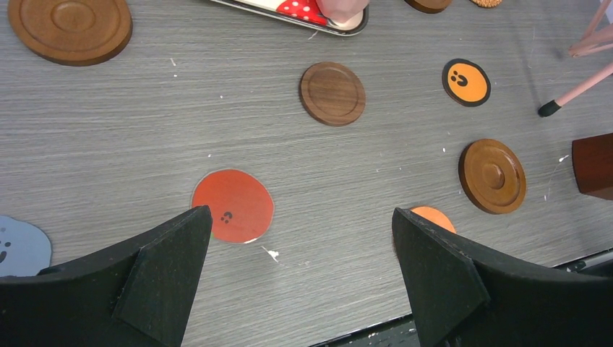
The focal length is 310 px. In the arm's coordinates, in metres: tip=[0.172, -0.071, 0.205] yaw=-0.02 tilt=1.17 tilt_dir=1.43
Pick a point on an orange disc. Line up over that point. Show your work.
Orange disc: at (230, 191)
Going straight down, the gripper lands at: (251, 241)
Gap right in the image ≈ -0.025 m
Gap up in the image ≈ 0.052 m
Image right, in the arm's axes = (cos(yaw), sin(yaw)) = (cos(-0.02), sin(-0.02)) = (1.000, -0.020)
Image up, in the arm's axes = (-sin(yaw), cos(yaw)) = (0.020, 1.000)
Move = gap right × image right + gap up × image up = -0.025 × (1.000, -0.020) + 0.052 × (0.020, 1.000) = (-0.024, 0.052) m
New position = tip + move = (0.172, -0.071) + (-0.024, 0.052) = (0.148, -0.019) m
Distance to move = √((-0.024)² + 0.052²) = 0.057 m
Lined up before moving (within 0.02 m)? 0.057 ≥ 0.02, so no
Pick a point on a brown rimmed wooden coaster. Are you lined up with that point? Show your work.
Brown rimmed wooden coaster: at (492, 176)
Going straight down, the gripper lands at: (251, 241)
Gap right in the image ≈ 0.336 m
Gap up in the image ≈ 0.097 m
Image right, in the arm's axes = (cos(yaw), sin(yaw)) = (cos(-0.02), sin(-0.02)) = (1.000, -0.020)
Image up, in the arm's axes = (-sin(yaw), cos(yaw)) = (0.020, 1.000)
Move = gap right × image right + gap up × image up = 0.336 × (1.000, -0.020) + 0.097 × (0.020, 1.000) = (0.338, 0.090) m
New position = tip + move = (0.172, -0.071) + (0.338, 0.090) = (0.510, 0.019) m
Distance to move = √(0.338² + 0.090²) = 0.350 m
Lined up (within 0.02 m)? 0.350 ≥ 0.02, so no
